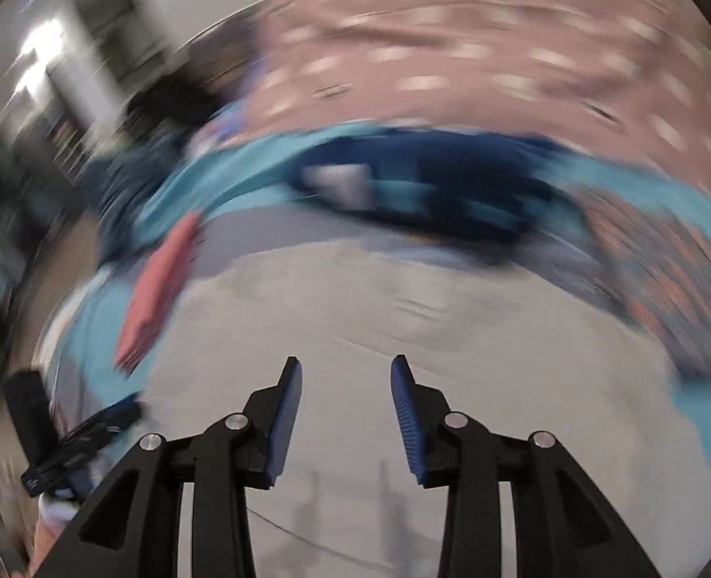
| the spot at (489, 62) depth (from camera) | 18.2 inches |
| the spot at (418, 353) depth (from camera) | 8.1 inches |
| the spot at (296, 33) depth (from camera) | 26.7 inches |
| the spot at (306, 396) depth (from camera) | 8.2 inches |
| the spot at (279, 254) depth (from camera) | 11.7 inches |
